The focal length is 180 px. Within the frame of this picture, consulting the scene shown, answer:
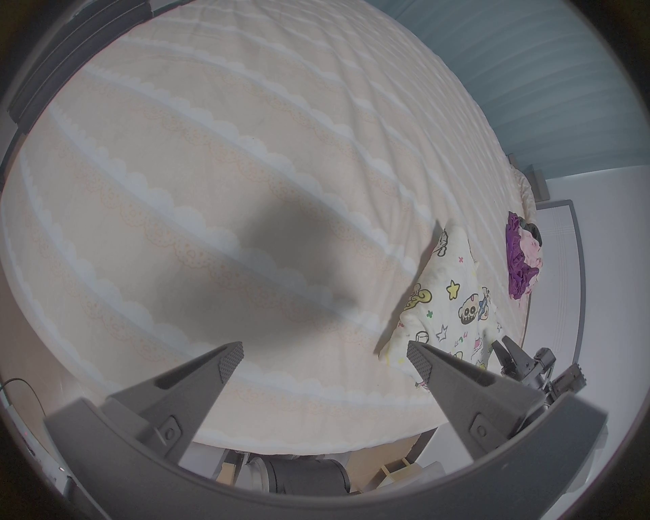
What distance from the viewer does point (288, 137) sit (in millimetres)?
135

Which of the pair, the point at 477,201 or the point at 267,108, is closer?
the point at 267,108

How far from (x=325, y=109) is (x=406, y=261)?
18.8 centimetres

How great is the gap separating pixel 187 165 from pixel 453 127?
0.518 meters

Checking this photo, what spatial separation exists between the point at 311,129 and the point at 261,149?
55mm

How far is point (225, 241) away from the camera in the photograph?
11.3 centimetres

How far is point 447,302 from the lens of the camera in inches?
6.43

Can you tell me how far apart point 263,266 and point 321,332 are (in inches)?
2.80

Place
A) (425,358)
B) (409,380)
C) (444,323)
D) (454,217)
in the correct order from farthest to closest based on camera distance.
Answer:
(454,217), (409,380), (444,323), (425,358)

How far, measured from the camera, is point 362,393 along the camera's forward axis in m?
0.154

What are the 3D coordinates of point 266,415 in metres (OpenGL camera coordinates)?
(-0.049, -0.131, -0.114)

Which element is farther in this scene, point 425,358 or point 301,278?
point 301,278

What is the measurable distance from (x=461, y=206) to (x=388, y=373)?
0.298 m

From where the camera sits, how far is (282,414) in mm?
120

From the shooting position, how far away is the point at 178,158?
98 mm

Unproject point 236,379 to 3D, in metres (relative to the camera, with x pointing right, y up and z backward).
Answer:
(-0.066, -0.090, -0.108)

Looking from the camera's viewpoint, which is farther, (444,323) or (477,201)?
(477,201)

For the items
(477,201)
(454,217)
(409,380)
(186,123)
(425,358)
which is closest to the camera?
(425,358)

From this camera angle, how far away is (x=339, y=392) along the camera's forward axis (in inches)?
5.63

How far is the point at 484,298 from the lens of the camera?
210mm

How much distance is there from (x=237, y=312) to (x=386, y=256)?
0.471ft

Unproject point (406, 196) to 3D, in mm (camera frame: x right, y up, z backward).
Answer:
(97, 75, -191)

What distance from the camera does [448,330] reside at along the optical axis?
16.6 cm
